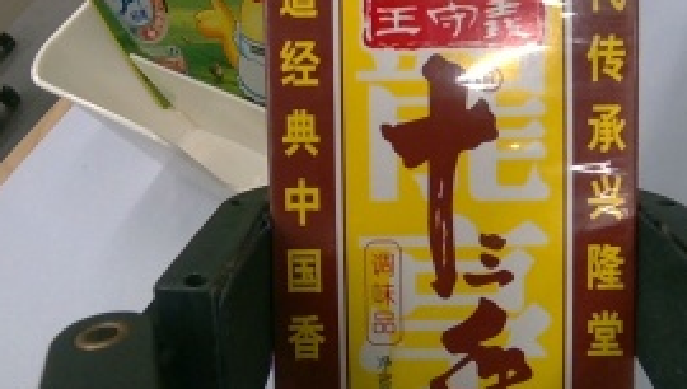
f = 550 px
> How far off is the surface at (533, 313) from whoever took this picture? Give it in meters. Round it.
0.08 m
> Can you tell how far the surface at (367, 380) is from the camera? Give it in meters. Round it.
0.08 m
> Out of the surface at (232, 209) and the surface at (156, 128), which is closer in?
the surface at (232, 209)
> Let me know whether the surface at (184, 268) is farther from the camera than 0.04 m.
yes
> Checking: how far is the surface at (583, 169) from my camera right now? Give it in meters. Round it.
0.08 m
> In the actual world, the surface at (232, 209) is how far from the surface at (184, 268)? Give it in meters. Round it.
0.02 m
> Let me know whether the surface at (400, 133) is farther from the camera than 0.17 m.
no
